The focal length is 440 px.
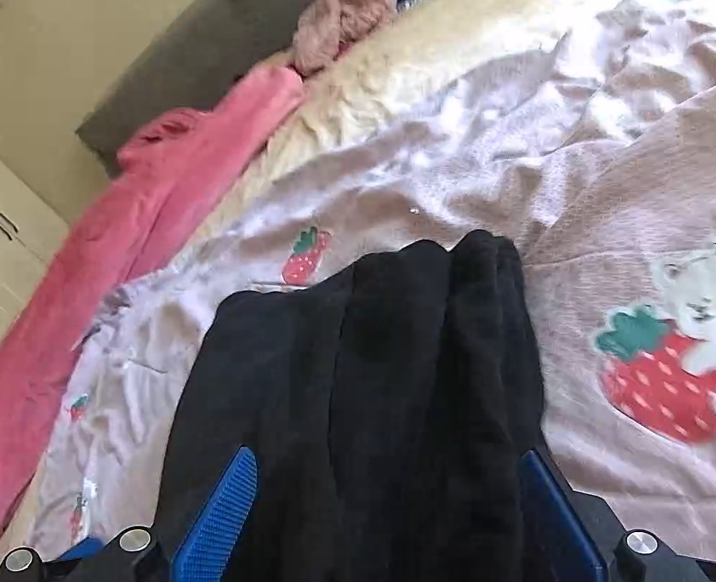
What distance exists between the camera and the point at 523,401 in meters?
0.15

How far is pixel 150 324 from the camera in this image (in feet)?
1.67

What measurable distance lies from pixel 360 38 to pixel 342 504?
1.48m

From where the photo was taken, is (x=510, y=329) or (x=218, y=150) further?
(x=218, y=150)

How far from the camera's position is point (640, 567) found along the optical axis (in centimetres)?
5.3

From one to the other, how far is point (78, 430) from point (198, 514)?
630 mm

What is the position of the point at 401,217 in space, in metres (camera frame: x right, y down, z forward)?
(0.030, -0.052, 0.301)

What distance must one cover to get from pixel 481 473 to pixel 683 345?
0.326 feet

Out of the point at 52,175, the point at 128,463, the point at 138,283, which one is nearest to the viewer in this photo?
the point at 128,463

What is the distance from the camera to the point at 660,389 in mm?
134

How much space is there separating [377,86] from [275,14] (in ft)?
4.14

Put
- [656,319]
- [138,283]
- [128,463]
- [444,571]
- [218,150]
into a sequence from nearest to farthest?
[444,571], [656,319], [128,463], [138,283], [218,150]

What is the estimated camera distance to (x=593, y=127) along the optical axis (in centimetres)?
24.4

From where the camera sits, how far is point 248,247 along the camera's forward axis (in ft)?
1.51

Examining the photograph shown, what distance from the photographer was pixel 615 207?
0.640 feet

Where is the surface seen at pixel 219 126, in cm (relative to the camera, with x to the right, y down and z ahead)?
(-32.5, -39.0, 94.3)

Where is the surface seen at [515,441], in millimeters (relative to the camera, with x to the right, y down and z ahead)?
(53, 50, 134)

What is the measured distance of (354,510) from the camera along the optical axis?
0.14m

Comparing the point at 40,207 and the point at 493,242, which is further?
the point at 40,207

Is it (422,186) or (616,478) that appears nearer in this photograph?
(616,478)

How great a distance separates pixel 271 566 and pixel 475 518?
0.08 meters

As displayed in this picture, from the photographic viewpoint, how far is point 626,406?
0.14 meters

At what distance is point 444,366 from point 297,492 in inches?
2.88
